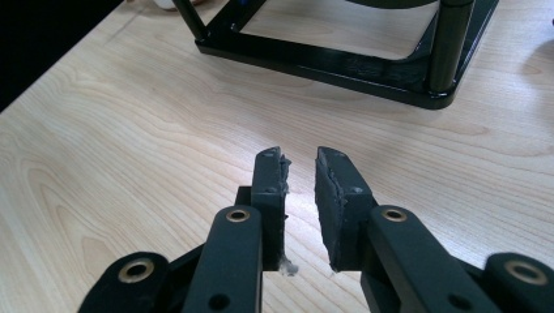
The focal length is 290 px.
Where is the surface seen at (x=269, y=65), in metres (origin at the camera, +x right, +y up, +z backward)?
(-0.006, 0.087, -0.272)

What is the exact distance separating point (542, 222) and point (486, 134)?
5.8 centimetres

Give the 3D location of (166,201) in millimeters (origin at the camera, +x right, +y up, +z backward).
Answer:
(-92, -38, -237)

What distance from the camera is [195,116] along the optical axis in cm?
27.7

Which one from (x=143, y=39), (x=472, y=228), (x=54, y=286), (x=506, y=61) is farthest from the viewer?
(x=143, y=39)

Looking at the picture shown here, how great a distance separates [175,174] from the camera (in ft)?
0.814

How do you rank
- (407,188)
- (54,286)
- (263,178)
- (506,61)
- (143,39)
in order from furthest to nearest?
(143,39) > (54,286) > (506,61) > (407,188) > (263,178)

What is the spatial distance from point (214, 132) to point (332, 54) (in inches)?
4.89

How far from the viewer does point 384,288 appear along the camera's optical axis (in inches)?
2.65

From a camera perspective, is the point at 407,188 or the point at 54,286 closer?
the point at 407,188

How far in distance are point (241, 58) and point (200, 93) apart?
0.055 meters

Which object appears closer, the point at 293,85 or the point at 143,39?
the point at 293,85

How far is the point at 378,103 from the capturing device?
21.9 cm

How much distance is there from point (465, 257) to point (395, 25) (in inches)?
7.89

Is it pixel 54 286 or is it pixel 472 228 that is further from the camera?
pixel 54 286

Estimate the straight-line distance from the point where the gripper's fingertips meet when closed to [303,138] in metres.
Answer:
0.114

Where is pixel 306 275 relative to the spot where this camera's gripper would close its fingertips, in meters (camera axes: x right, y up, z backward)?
(0.010, -0.067, -0.061)

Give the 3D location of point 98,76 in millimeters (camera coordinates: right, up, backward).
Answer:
(-239, 108, -379)

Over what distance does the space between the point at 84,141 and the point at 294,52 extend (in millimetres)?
251

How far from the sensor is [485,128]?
7.20 inches

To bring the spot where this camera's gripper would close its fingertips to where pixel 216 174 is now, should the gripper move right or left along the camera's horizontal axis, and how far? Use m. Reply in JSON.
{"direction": "left", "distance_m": 0.058}

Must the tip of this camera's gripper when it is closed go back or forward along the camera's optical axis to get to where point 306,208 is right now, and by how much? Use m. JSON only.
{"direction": "forward", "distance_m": 0.082}

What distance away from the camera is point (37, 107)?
0.391 m

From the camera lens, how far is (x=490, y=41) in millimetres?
215

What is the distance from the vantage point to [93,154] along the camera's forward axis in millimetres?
300

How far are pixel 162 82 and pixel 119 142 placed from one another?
83 mm

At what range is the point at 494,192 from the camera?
163 millimetres
